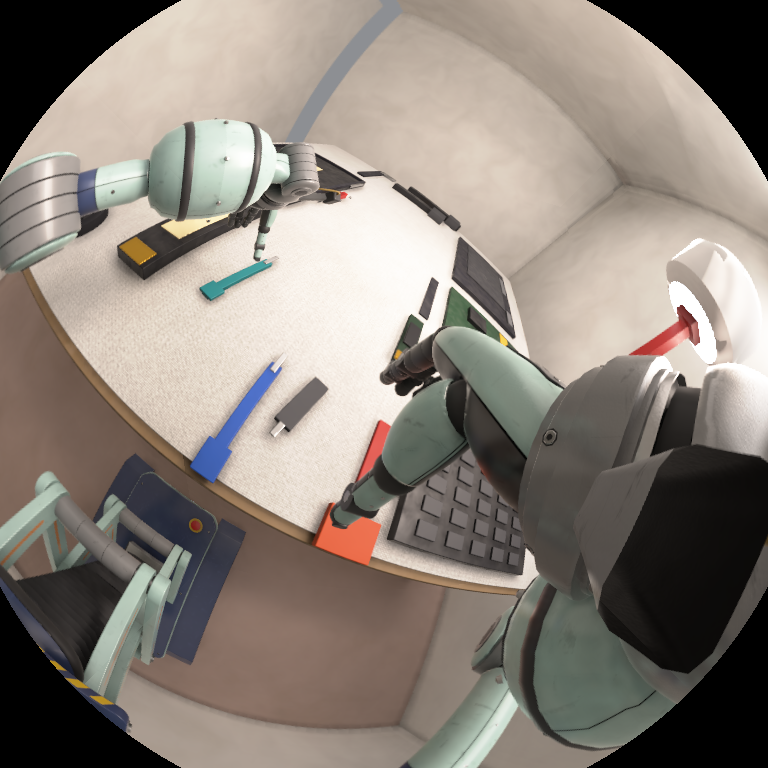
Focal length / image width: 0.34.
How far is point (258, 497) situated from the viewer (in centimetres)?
34.3

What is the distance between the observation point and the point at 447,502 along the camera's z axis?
20.17 inches

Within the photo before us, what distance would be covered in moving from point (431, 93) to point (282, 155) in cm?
315.8

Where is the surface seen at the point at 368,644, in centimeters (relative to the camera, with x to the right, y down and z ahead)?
(-7.3, 123.2, 79.7)

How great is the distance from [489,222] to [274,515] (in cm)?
329.3

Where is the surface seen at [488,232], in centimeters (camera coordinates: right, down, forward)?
(123.6, -179.2, 256.8)

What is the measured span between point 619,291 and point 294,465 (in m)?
2.110

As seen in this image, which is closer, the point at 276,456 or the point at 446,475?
the point at 276,456

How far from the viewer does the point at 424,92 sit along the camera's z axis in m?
1.505

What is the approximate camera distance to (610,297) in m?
1.279

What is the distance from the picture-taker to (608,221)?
153.5 cm

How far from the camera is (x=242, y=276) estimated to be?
491 mm

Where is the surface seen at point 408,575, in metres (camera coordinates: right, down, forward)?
(0.048, 0.373, 0.414)

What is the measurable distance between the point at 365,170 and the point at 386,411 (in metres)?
1.908

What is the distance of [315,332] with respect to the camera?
0.556 meters

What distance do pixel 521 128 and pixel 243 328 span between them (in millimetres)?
3283

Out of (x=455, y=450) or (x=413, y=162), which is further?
(x=413, y=162)

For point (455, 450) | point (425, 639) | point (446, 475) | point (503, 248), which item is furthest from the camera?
point (503, 248)

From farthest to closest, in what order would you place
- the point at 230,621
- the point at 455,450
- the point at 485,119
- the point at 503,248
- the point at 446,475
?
1. the point at 503,248
2. the point at 485,119
3. the point at 230,621
4. the point at 446,475
5. the point at 455,450

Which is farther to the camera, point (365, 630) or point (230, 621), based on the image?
point (365, 630)

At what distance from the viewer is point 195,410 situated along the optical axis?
342 millimetres

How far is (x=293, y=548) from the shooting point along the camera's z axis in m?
0.902

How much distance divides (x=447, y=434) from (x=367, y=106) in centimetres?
357.1
